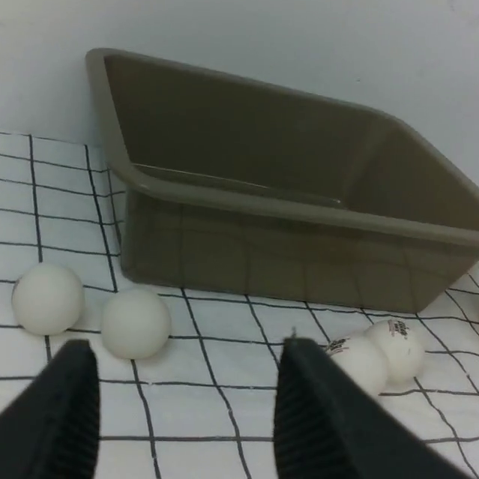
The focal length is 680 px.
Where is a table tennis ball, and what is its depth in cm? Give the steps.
Pixel: (49, 290)
Edges: (12, 299), (83, 299)
Span in the image = 83 - 12 = 71 px
True span ≈ 3.8 cm
Distance = focal length × true span / span in the image = 680 × 3.8 / 71 = 36.4 cm
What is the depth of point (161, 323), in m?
0.374
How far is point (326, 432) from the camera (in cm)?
9.0
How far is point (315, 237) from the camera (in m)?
0.425
